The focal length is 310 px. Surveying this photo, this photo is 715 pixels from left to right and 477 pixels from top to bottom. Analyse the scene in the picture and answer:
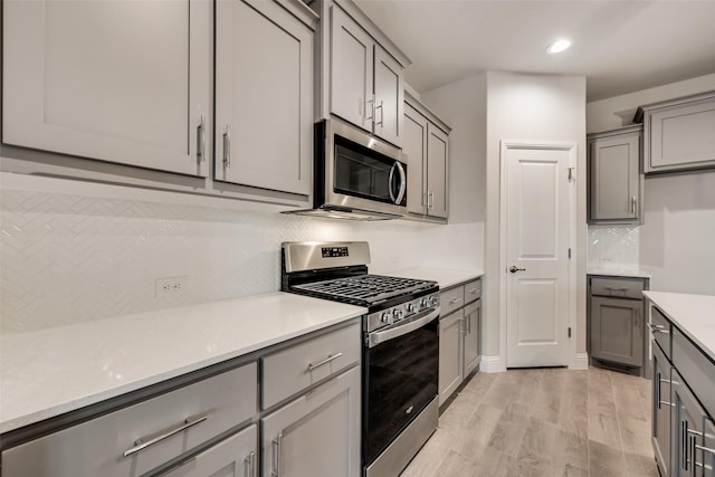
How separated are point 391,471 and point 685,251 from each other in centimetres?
357

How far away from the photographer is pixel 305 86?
5.03 ft

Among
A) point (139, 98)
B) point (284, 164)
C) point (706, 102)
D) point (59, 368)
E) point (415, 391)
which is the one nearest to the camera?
point (59, 368)

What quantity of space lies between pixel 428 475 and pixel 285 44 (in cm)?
228

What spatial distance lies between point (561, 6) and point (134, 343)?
3081mm

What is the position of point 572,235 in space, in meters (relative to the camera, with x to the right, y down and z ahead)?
(2.06, -0.03, 3.02)

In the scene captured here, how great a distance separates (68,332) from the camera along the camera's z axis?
3.34 ft

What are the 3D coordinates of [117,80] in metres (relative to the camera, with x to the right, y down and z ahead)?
(-0.70, -0.46, 0.92)

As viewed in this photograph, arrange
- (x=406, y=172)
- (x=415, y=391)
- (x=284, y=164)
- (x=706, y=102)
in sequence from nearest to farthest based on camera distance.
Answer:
(x=284, y=164) < (x=415, y=391) < (x=406, y=172) < (x=706, y=102)

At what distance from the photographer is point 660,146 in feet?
9.80

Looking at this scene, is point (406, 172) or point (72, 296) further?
point (406, 172)

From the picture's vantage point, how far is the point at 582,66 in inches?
115

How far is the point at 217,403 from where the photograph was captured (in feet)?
2.83

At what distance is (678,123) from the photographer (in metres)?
2.92

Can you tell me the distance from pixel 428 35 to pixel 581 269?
255 centimetres

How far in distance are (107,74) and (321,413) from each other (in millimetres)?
1311

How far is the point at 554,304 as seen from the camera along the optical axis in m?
3.04

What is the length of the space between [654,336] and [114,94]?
251 cm

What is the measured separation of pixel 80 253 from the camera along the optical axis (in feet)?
3.65

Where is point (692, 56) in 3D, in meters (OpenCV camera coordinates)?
(2.91, -1.58, 2.74)

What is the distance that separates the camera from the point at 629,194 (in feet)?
10.3

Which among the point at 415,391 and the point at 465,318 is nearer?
the point at 415,391

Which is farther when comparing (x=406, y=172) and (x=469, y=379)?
(x=469, y=379)
